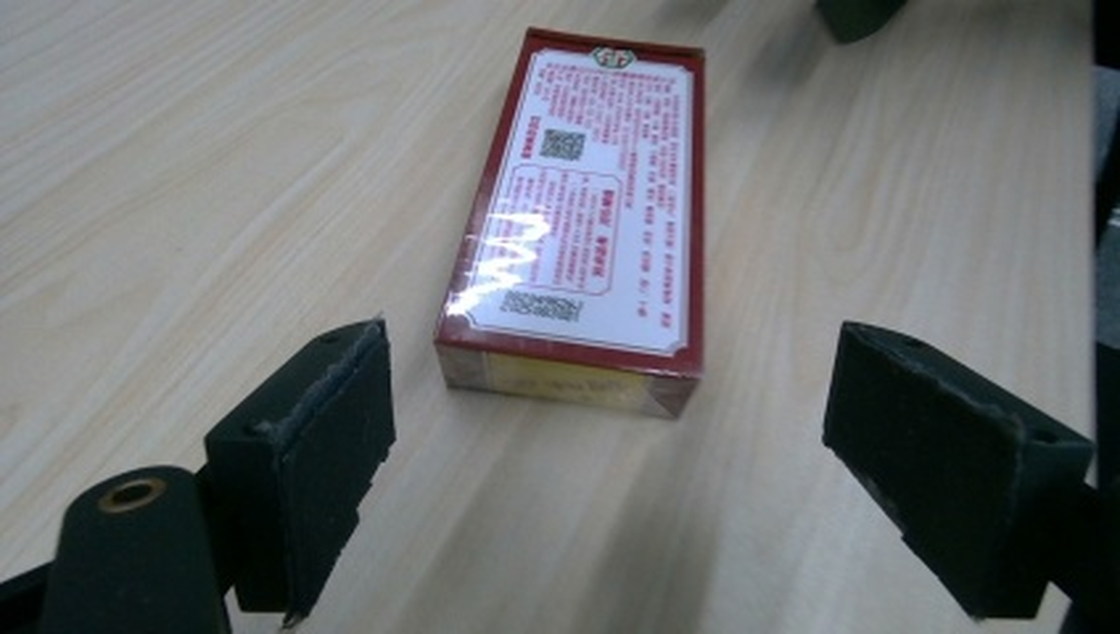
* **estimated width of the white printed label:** 0.050 meters
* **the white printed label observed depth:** 0.135 meters
